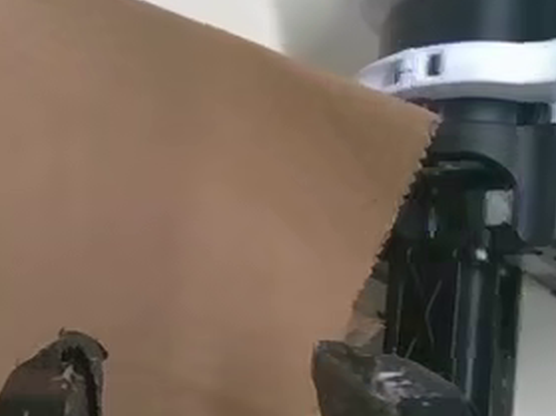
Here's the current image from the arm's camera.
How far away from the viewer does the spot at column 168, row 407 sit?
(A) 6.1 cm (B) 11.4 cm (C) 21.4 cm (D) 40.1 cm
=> B
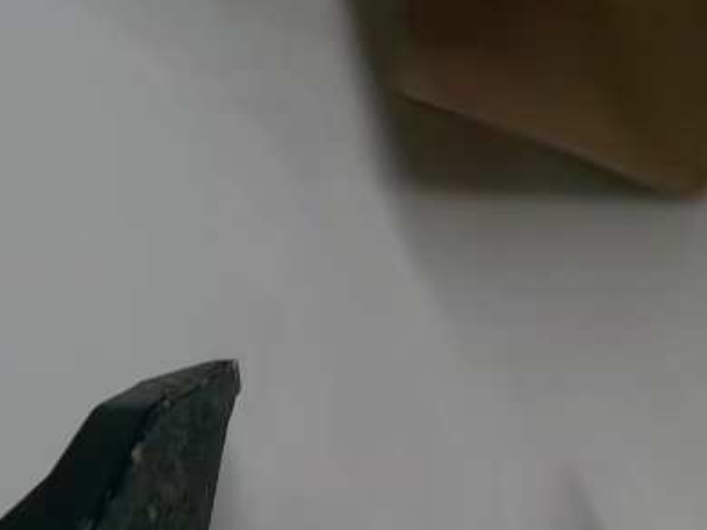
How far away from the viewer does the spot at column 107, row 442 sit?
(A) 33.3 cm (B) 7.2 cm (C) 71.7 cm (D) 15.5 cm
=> B
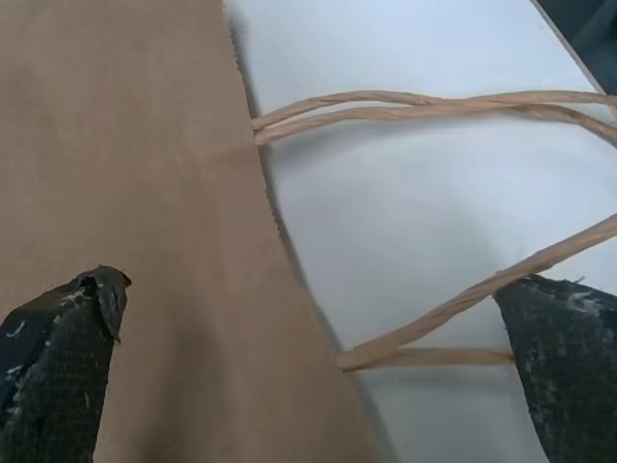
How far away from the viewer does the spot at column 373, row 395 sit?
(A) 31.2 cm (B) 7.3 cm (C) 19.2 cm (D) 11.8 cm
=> D
